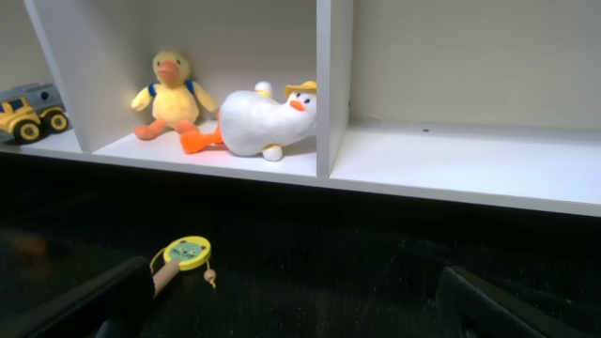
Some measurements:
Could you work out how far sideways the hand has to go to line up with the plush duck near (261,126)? left 1.8 in
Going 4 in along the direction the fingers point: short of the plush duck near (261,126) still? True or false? true
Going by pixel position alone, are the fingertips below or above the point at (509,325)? above
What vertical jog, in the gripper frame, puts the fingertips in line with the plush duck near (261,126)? down 1.7 in
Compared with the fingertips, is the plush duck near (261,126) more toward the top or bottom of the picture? top
